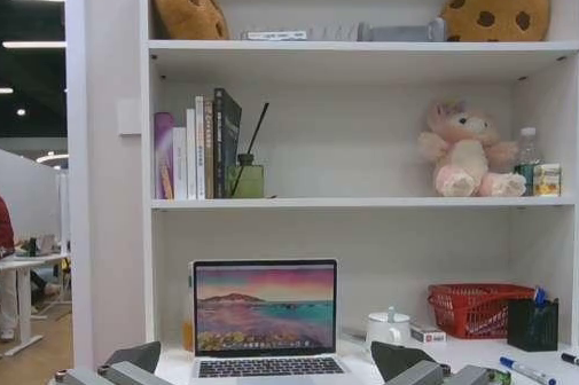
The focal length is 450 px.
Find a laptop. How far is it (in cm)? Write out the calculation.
Position in the image: (265, 320)
Edge pixels: (194, 324), (336, 324)
Size in pixels = 336 - 194 = 142 px
Real size ≈ 30.0 cm
Depth = focal length · real size / size in pixels = 450 · 30.0 / 142 = 95.1 cm
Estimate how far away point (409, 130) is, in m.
1.248
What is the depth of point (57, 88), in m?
6.245
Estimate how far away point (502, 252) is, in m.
1.275
